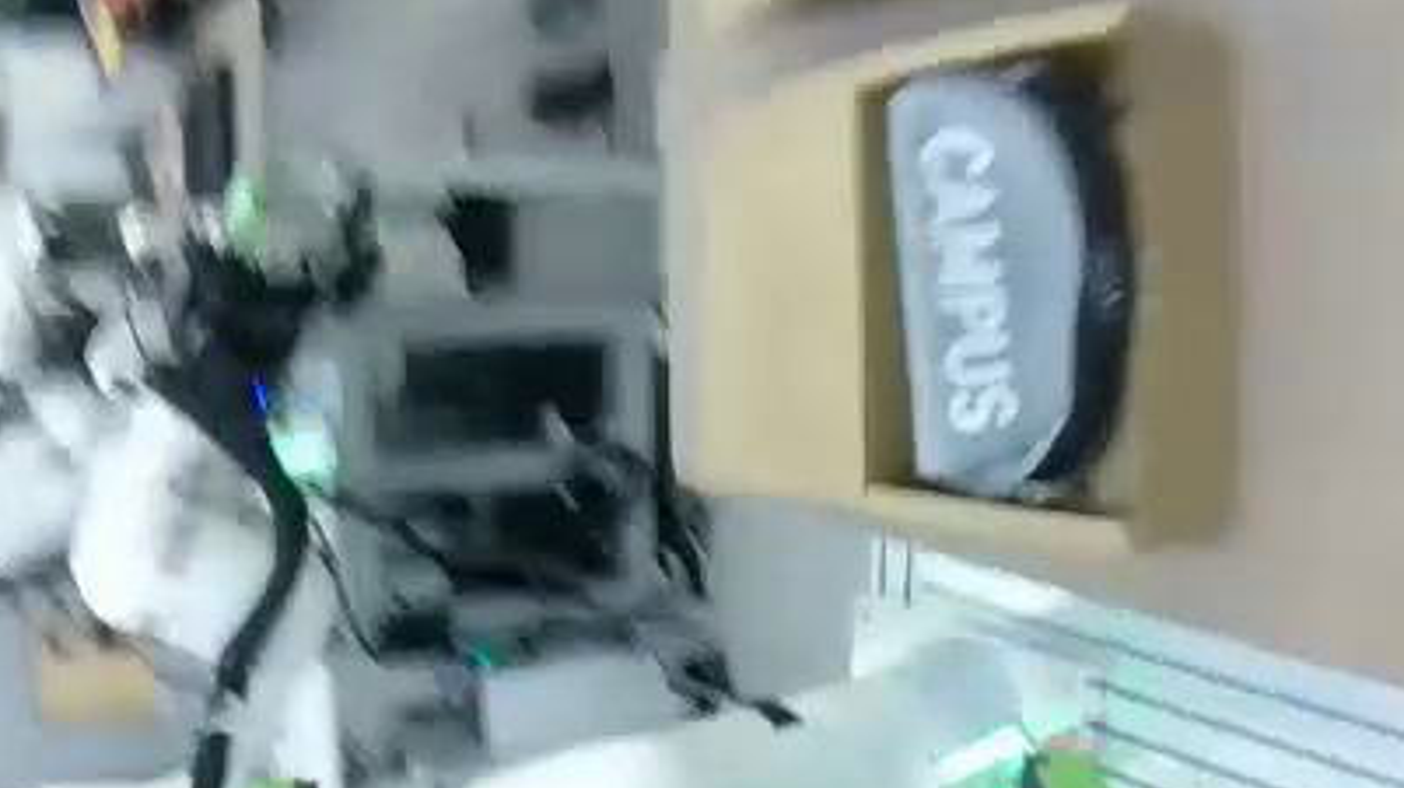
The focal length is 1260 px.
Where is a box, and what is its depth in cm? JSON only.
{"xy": [800, 337], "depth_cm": 71.2}
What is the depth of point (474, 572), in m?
2.507
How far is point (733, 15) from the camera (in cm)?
76.4
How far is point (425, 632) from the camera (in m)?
2.338
